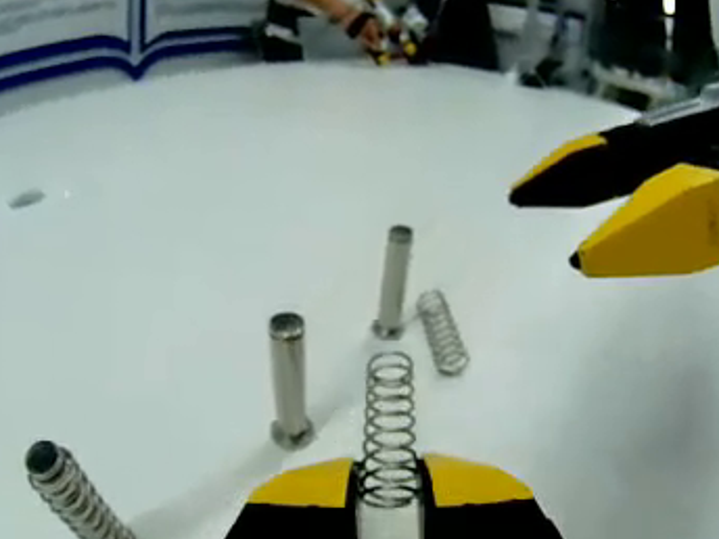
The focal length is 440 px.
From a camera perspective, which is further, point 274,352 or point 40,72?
point 40,72

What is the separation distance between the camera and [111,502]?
129 mm

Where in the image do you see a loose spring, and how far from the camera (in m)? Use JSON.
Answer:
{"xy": [442, 331], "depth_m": 0.218}

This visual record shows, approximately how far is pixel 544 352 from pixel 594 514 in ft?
0.327

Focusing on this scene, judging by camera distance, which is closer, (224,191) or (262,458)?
(262,458)

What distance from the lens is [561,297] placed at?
0.873 ft

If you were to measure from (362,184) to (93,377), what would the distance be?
0.288 meters

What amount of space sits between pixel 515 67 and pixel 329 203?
125.7cm

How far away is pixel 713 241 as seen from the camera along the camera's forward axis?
0.094 metres

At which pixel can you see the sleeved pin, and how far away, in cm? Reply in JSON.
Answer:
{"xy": [80, 500], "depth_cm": 9.1}

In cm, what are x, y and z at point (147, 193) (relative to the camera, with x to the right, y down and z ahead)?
(-18.7, -6.5, 35.4)

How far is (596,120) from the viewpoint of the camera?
92.6cm

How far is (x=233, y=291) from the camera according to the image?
248mm

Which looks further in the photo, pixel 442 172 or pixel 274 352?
pixel 442 172

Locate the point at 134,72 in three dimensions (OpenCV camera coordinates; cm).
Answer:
(-114.4, -97.9, 186.7)

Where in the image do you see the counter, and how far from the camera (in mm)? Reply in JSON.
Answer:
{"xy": [116, 262], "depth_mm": 261}

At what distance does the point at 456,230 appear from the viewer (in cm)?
33.4

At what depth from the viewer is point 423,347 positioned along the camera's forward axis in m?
0.221

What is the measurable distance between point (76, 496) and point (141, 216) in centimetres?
26.9

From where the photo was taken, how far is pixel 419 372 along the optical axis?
206 millimetres
